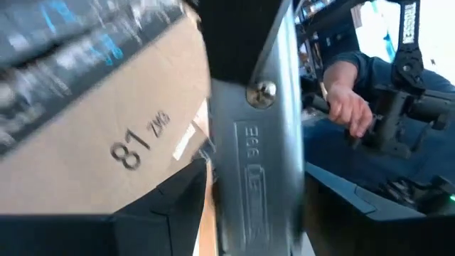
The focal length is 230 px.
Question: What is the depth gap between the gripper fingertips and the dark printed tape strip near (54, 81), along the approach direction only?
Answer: Along the gripper's pointing direction, the dark printed tape strip near (54, 81) lies ahead of the fingertips by 7.4 cm.

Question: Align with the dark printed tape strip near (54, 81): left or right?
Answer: The side of the gripper that the dark printed tape strip near (54, 81) is on is the left.

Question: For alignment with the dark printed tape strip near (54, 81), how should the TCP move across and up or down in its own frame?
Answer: To line the gripper up with the dark printed tape strip near (54, 81) in its own frame, it should move 14.0 cm left and 3.1 cm up.

